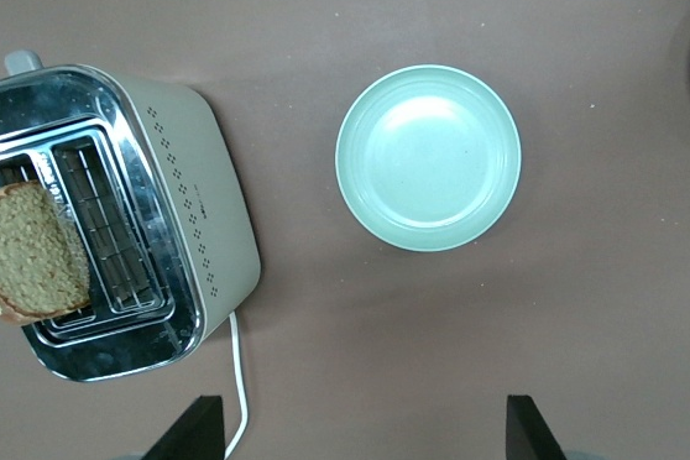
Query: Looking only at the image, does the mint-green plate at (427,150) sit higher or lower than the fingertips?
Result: higher
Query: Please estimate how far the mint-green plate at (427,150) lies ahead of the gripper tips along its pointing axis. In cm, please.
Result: roughly 37.6 cm
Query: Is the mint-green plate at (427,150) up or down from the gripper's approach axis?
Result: up
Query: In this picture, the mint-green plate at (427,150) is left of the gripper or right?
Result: right
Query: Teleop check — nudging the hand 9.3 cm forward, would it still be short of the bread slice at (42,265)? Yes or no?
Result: yes
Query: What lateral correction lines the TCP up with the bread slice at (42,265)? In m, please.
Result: left by 0.266 m
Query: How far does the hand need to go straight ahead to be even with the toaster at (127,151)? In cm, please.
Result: roughly 20.5 cm
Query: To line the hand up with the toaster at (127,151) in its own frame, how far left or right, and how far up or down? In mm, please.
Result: left by 194 mm, then up by 100 mm
